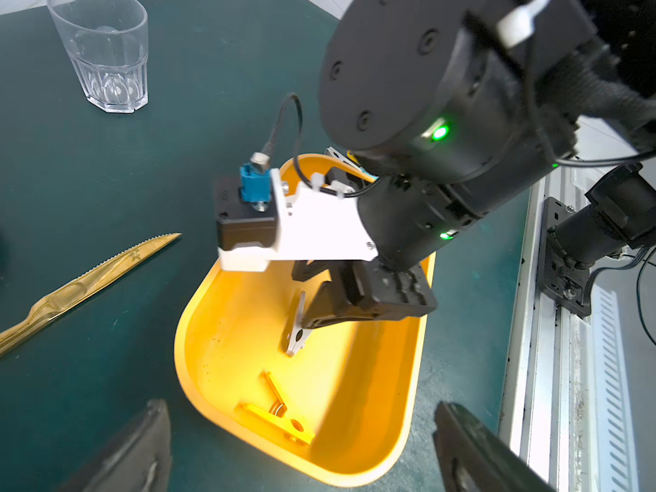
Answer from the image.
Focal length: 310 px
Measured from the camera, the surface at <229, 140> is 14.3in away.
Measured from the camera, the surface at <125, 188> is 11.3in away.
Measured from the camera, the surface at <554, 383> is 13.4in away.
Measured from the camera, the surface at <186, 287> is 10.2in away.
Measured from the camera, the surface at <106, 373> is 8.2in away.
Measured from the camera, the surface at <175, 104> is 14.3in away.
